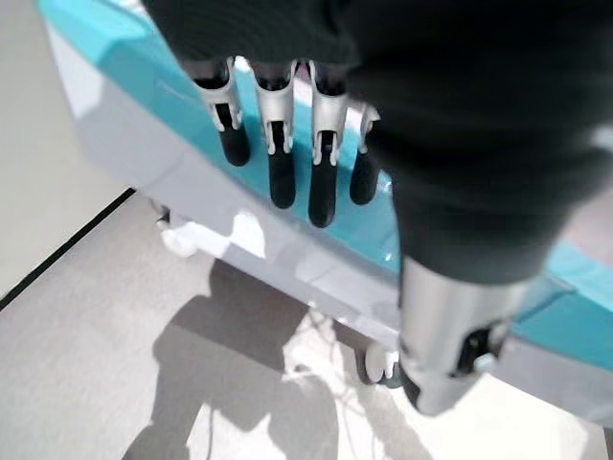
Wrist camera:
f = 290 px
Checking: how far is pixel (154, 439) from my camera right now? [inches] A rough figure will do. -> 20 inches.
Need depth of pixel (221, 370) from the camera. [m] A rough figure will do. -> 0.59 meters.
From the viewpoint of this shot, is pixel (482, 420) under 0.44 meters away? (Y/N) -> N.
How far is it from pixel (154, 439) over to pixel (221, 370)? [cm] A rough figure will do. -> 15 centimeters.
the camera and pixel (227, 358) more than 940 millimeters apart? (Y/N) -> N.
